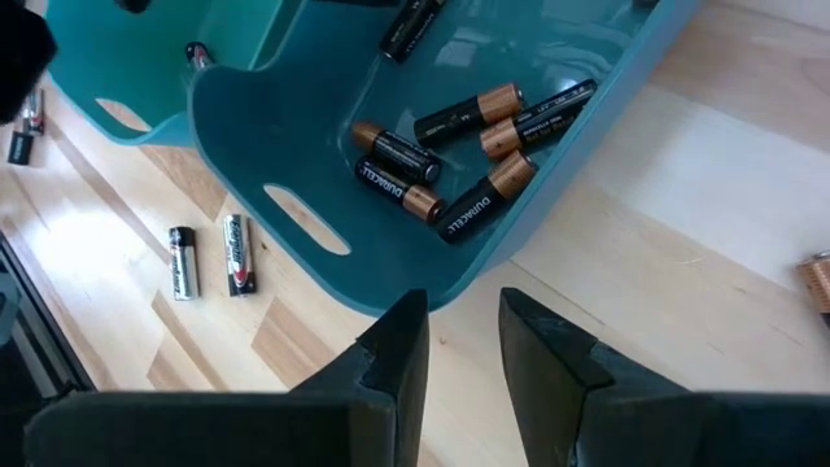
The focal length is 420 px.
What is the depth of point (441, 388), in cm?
19.7
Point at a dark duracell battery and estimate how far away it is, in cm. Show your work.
Position in the image: (542, 122)
Endpoints: (534, 106), (549, 137)
Apparent size = √((549 − 534)² + (137 − 106)²) = 34 px
Actual size ≈ 1.4 cm
Depth = focal length × actual size / apparent size = 420 × 1.4 / 34 = 17.3 cm
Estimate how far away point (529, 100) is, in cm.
18.0
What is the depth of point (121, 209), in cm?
33.7
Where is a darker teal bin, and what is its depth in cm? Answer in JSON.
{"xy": [275, 114], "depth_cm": 19.6}
